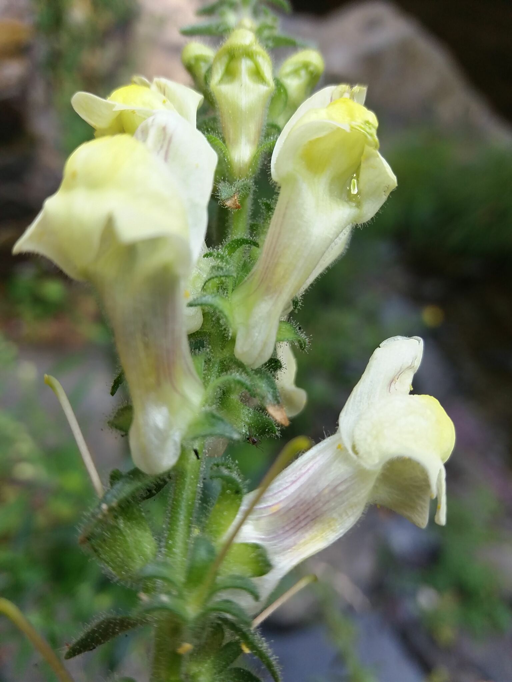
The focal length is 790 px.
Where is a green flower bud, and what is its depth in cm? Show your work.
Position in the image: (242, 94)
Opposite edges: (242, 29), (242, 176)
Size in pixels = 176 - 29 = 147 px
Physical size ≈ 1.6 cm
Distance = focal length · physical size / size in pixels = 790 · 1.6 / 147 = 8.6 cm
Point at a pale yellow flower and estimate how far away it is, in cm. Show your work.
Position in the image: (311, 208)
Opposite edges: (246, 362), (362, 88)
Size in pixels = √((362 - 246)² + (362 - 88)²) = 298 px
Physical size ≈ 3.0 cm
Distance = focal length · physical size / size in pixels = 790 · 3.0 / 298 = 8.0 cm
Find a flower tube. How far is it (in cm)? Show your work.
Position in the image: (136, 264)
Opposite edges: (123, 136), (161, 469)
Size in pixels = √((161 - 123)² + (469 - 136)²) = 335 px
Physical size ≈ 2.9 cm
Distance = focal length · physical size / size in pixels = 790 · 2.9 / 335 = 6.8 cm
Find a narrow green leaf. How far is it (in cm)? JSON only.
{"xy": [102, 633], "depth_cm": 7.4}
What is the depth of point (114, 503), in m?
0.072
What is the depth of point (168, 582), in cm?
7.2
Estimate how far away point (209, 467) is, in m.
0.076
